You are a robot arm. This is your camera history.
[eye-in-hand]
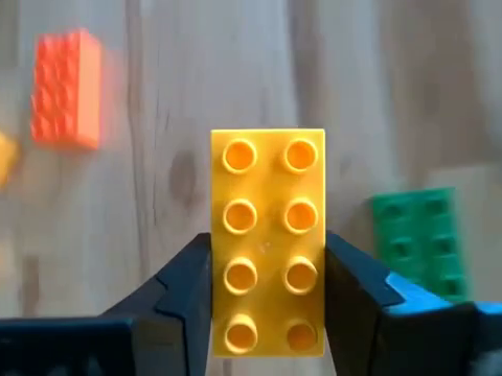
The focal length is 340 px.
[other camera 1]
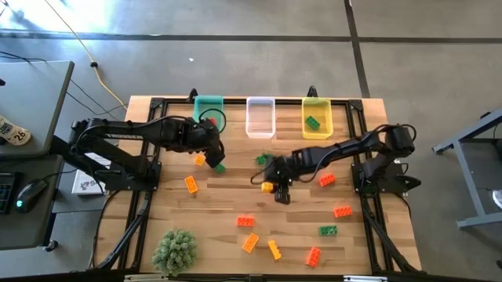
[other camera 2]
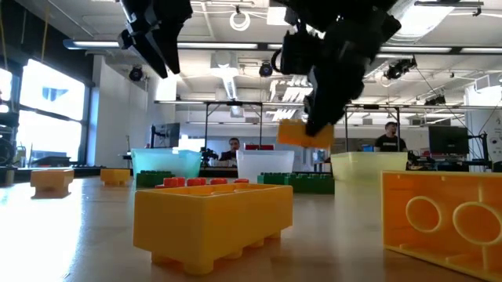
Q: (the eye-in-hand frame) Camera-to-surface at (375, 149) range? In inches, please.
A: 6.8
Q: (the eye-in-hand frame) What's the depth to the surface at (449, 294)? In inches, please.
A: 5.5
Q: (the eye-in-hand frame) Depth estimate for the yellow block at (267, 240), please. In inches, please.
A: 3.5
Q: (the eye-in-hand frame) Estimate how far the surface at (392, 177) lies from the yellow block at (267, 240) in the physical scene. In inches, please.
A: 4.1
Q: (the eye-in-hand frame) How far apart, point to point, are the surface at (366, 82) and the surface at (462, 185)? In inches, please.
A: 2.6
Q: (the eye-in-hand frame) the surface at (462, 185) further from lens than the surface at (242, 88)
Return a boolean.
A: False
